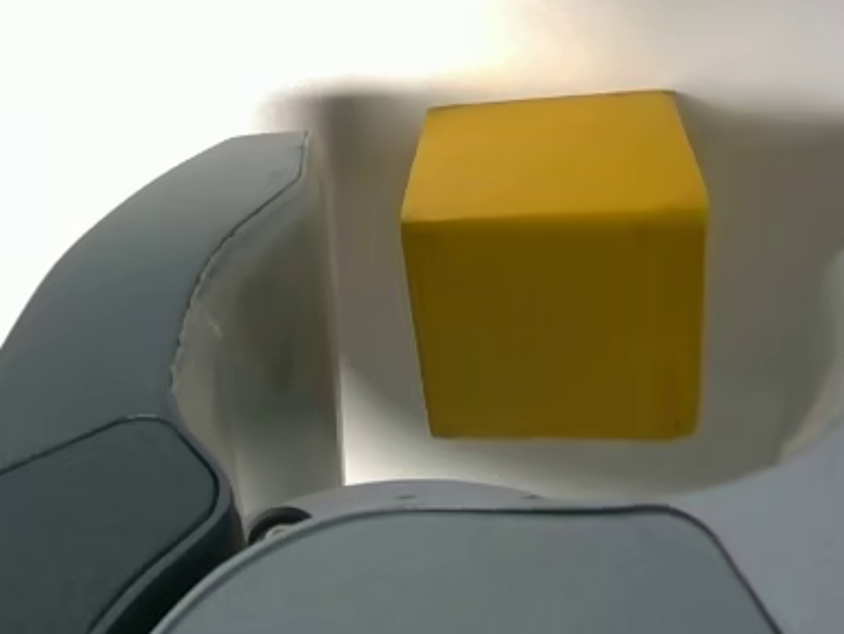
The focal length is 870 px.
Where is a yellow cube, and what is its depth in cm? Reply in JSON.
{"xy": [552, 213], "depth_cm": 11.3}
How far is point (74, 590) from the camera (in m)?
0.063
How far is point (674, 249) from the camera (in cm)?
11.2
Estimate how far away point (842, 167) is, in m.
0.141
